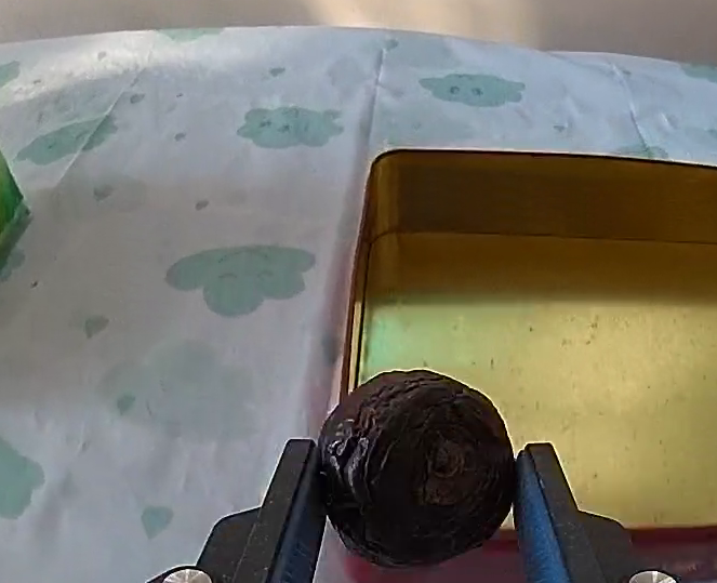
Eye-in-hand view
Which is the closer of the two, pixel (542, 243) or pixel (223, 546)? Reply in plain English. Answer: Pixel (223, 546) is closest.
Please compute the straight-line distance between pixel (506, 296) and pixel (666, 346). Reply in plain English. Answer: 7.5 centimetres
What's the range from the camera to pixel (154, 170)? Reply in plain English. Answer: 37.0 centimetres from the camera.
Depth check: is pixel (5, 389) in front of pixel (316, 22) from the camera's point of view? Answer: Yes
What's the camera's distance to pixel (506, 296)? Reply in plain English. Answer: The depth is 29.2 centimetres.
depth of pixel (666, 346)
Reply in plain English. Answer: Roughly 26.8 centimetres.
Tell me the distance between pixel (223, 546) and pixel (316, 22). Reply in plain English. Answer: Approximately 59.5 centimetres.
